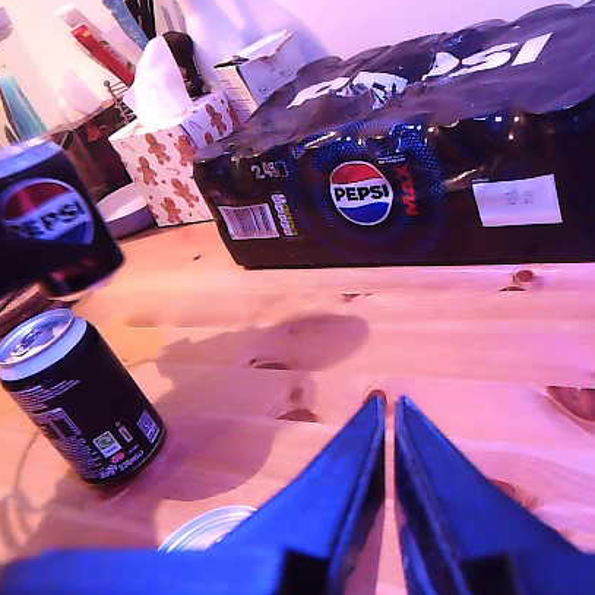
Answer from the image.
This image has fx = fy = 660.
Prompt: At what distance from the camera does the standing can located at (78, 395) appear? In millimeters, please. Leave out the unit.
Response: 424

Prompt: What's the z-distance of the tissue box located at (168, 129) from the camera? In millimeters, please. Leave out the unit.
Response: 738

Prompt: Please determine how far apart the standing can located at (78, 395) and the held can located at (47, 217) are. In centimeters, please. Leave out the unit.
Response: 13.5

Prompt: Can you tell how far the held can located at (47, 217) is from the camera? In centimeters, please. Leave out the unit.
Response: 47.3

